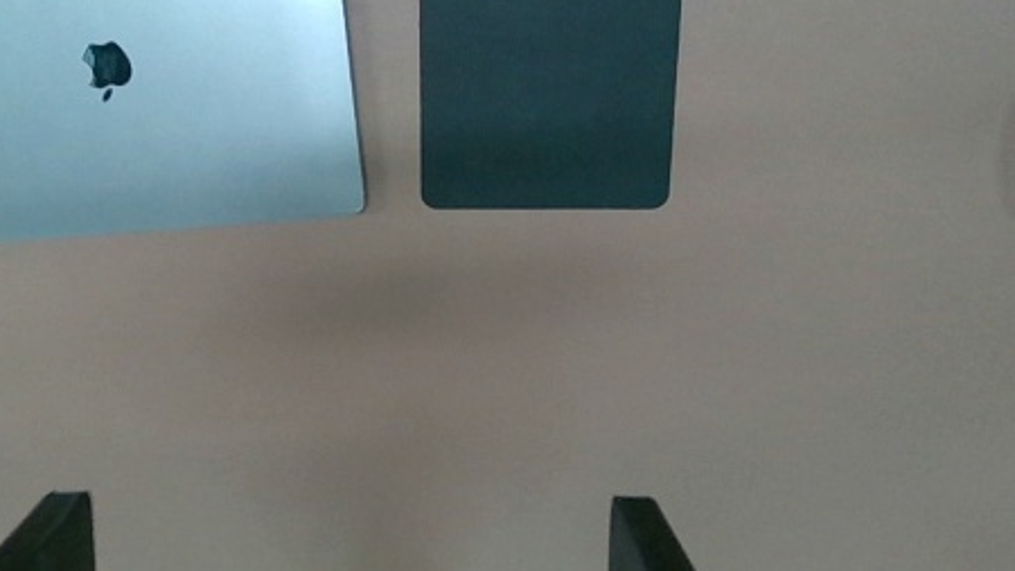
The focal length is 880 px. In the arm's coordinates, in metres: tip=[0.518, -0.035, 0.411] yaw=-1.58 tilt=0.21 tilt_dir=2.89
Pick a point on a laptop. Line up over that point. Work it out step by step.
Laptop: at (127, 64)
Spot straight below the gripper: (423, 98)
Error right in the image ≈ -0.187 m
Error up in the image ≈ 0.026 m
Image right, in the arm's axes = (cos(yaw), sin(yaw)) = (cos(-1.58), sin(-1.58)) = (-0.009, -1.000)
Image up, in the arm's axes = (-sin(yaw), cos(yaw)) = (1.000, -0.009)
Move = error right × image right + error up × image up = -0.187 × (-0.009, -1.000) + 0.026 × (1.000, -0.009) = (0.028, 0.187) m
Goal = tip + move = (0.518, -0.035) + (0.028, 0.187) = (0.546, 0.152) m
Length of the move = √(0.028² + 0.187²) = 0.189 m
Lined up to begin with (within 0.02 m)? 0.189 ≥ 0.02, so no
